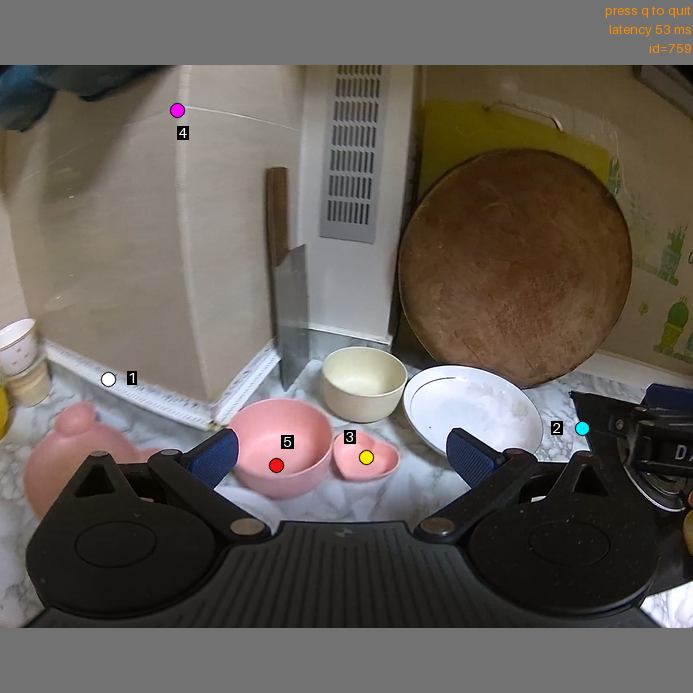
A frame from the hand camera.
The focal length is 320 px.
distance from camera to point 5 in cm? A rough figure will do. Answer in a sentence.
Seen from the camera, point 5 lies at a depth of 35 cm.
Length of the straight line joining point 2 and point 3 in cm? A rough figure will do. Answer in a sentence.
The estimated distance from point 3 to point 2 is 37 cm.
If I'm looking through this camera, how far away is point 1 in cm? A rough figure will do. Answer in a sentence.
The distance between the lens and point 1 is 36 cm.
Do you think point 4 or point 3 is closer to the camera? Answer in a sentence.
Measured from the camera, the closer of point 4 and point 3 is point 4.
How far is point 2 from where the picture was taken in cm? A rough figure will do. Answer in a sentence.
Measured from the camera, point 2 is 42 cm away.
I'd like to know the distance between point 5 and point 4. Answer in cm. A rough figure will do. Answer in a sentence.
The 3D distance between point 5 and point 4 comes to 36 cm.
